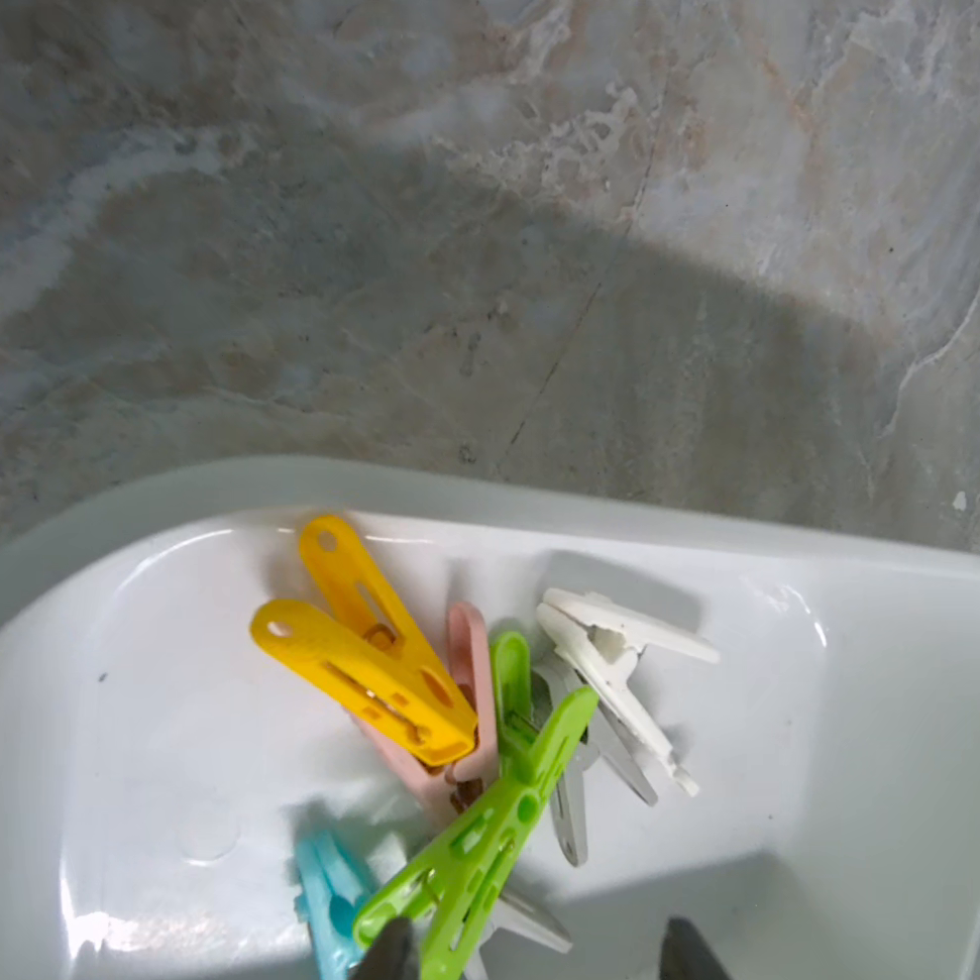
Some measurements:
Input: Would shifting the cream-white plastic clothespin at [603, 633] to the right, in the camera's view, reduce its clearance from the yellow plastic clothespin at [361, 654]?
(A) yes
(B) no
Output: B
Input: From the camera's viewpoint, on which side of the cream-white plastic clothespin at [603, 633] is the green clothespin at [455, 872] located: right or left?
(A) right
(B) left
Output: B
